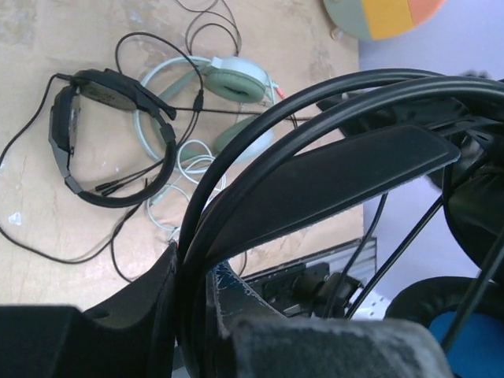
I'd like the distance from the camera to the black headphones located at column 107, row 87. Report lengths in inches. 16.9 inches
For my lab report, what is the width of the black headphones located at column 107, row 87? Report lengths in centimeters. 16.5 centimeters
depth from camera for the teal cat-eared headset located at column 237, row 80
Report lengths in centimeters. 52.8 centimeters
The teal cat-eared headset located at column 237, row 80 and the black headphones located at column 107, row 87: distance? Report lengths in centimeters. 20.2 centimeters
